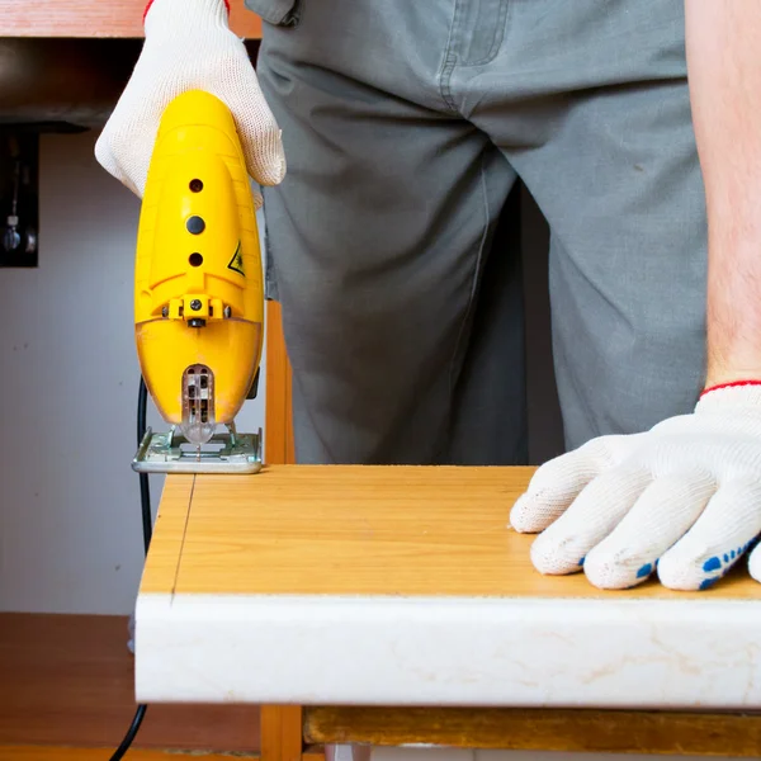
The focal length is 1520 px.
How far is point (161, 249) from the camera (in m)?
0.83
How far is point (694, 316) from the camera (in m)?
1.01
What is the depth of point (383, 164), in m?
1.16
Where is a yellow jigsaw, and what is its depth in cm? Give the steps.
Location: (197, 292)
Edges: (197, 90), (201, 471)
Size in pixels = √((201 − 197)² + (471 − 90)²) = 381 px
Physical size ≈ 21.0 cm
Distance = focal length × physical size / size in pixels = 1520 × 21.0 / 381 = 83.8 cm
